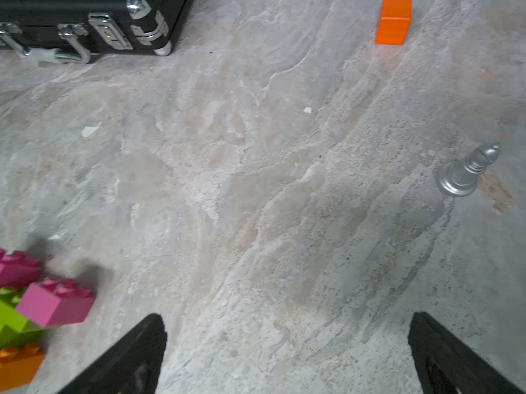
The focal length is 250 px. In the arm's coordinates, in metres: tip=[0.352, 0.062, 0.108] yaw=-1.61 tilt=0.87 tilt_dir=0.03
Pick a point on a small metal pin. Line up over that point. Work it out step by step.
Small metal pin: at (457, 177)
Spot straight below the gripper: (295, 313)
Gap right in the picture ≈ 0.134 m
Gap up in the picture ≈ 0.096 m
Picture right, in the arm's axes = (cos(yaw), sin(yaw)) = (cos(-1.61), sin(-1.61)) = (-0.039, -0.999)
Picture up, in the arm's axes = (-sin(yaw), cos(yaw)) = (0.999, -0.039)
Move = gap right × picture right + gap up × picture up = 0.134 × (-0.039, -0.999) + 0.096 × (0.999, -0.039) = (0.091, -0.138) m
Goal = tip + move = (0.352, 0.062) + (0.091, -0.138) = (0.443, -0.076) m
Length of the move = √(0.091² + (-0.138)²) = 0.165 m
Lined up before the move (within 0.02 m)? 0.165 ≥ 0.02, so no
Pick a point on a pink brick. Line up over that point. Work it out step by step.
Pink brick: at (55, 302)
Spot straight below the gripper: (295, 313)
Gap right in the picture ≈ -0.179 m
Gap up in the picture ≈ 0.006 m
Picture right, in the arm's axes = (cos(yaw), sin(yaw)) = (cos(-1.61), sin(-1.61)) = (-0.039, -0.999)
Picture up, in the arm's axes = (-sin(yaw), cos(yaw)) = (0.999, -0.039)
Move = gap right × picture right + gap up × picture up = -0.179 × (-0.039, -0.999) + 0.006 × (0.999, -0.039) = (0.013, 0.179) m
Goal = tip + move = (0.352, 0.062) + (0.013, 0.179) = (0.365, 0.241) m
Length of the move = √(0.013² + 0.179²) = 0.179 m
Lined up before the move (within 0.02 m)? 0.179 ≥ 0.02, so no
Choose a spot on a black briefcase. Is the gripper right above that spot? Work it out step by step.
Black briefcase: at (60, 16)
Spot straight below the gripper: (295, 313)
Gap right in the picture ≈ -0.261 m
Gap up in the picture ≈ 0.283 m
Picture right, in the arm's axes = (cos(yaw), sin(yaw)) = (cos(-1.61), sin(-1.61)) = (-0.039, -0.999)
Picture up, in the arm's axes = (-sin(yaw), cos(yaw)) = (0.999, -0.039)
Move = gap right × picture right + gap up × picture up = -0.261 × (-0.039, -0.999) + 0.283 × (0.999, -0.039) = (0.293, 0.250) m
Goal = tip + move = (0.352, 0.062) + (0.293, 0.250) = (0.645, 0.312) m
Length of the move = √(0.293² + 0.250²) = 0.385 m
Lined up (within 0.02 m)? 0.385 ≥ 0.02, so no
